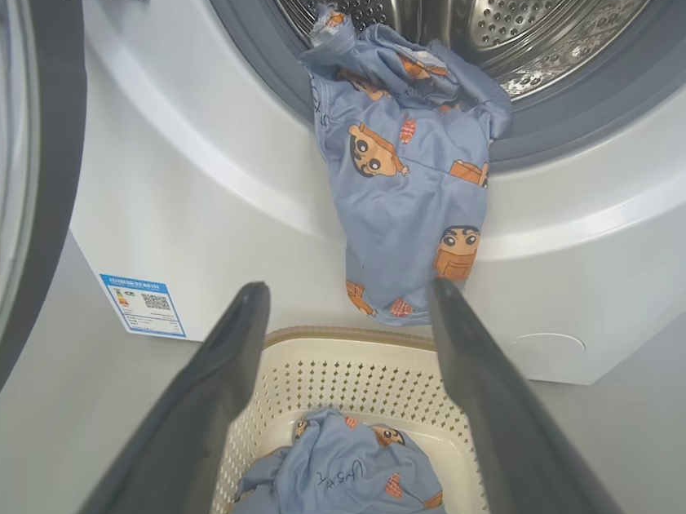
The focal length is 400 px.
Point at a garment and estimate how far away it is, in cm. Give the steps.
Location: (354, 475)
Edge pixels: (253, 465), (430, 465)
Apparent span = 430 - 253 = 177 px
Real span ≈ 17.4 cm
Depth = focal length * real span / apparent span = 400 * 17.4 / 177 = 39.3 cm
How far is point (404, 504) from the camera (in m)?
0.357
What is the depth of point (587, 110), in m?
0.263
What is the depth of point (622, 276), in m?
0.346
